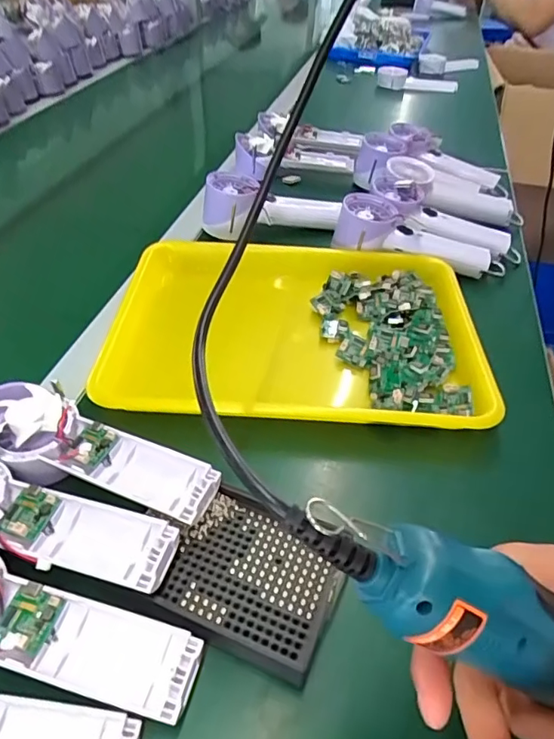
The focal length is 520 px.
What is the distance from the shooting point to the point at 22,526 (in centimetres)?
31.3

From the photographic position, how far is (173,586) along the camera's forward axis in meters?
0.315

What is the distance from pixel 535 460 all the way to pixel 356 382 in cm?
15.8

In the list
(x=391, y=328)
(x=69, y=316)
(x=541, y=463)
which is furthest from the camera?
(x=69, y=316)

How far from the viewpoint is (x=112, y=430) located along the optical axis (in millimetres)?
371

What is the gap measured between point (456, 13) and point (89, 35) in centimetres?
116.8

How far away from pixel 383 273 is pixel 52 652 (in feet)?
1.482

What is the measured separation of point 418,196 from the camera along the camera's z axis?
619mm

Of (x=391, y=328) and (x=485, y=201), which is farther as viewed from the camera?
(x=485, y=201)

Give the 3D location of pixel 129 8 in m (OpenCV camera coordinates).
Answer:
(-0.323, -0.789, 1.141)

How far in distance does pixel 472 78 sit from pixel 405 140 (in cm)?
62.8

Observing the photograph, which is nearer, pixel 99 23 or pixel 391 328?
pixel 391 328

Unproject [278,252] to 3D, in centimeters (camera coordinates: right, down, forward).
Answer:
(0.2, -12.8, 56.8)

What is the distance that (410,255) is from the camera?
57.7 cm

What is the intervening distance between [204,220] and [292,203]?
0.107 metres

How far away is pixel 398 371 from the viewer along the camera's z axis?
1.504ft

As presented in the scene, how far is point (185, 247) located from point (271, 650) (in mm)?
407

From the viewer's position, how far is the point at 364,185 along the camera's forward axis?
742mm

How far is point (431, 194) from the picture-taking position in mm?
650

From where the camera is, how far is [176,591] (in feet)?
1.028

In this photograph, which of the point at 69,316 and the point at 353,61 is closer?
the point at 353,61

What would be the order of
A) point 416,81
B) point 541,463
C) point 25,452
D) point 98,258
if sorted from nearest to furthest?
point 25,452, point 541,463, point 416,81, point 98,258

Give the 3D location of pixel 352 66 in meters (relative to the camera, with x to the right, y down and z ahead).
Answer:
(0.162, -0.647, 1.112)
